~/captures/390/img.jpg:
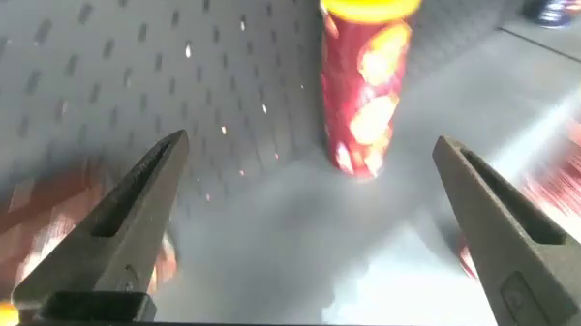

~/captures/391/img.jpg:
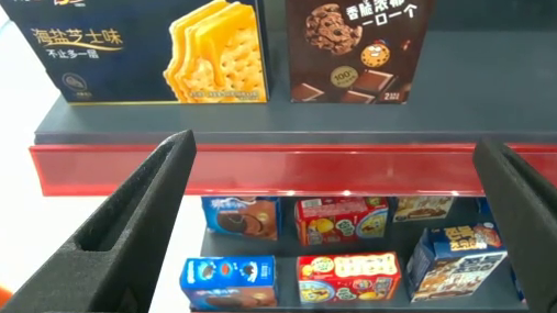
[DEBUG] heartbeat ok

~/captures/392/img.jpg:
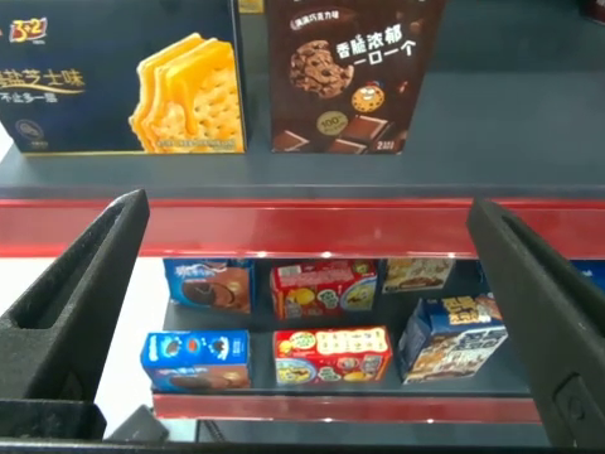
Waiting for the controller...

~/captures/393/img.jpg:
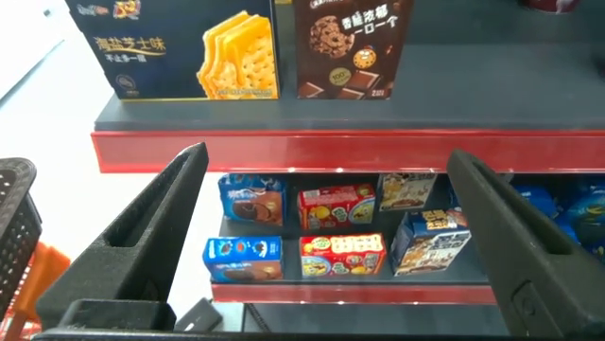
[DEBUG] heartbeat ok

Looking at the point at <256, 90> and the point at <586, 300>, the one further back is the point at <256, 90>.
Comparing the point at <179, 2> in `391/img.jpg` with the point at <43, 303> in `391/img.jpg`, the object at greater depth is the point at <179, 2> in `391/img.jpg`.
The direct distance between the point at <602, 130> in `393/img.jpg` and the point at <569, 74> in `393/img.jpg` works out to 0.084 meters.
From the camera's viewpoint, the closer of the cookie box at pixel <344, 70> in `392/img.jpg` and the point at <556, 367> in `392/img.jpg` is the point at <556, 367> in `392/img.jpg`.
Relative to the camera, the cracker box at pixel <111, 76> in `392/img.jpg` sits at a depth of 0.251 meters.
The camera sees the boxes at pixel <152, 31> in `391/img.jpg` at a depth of 0.259 meters.
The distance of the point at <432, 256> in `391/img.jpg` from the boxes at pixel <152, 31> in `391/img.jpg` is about 0.427 meters.
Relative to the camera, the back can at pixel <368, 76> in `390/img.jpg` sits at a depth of 0.256 meters.
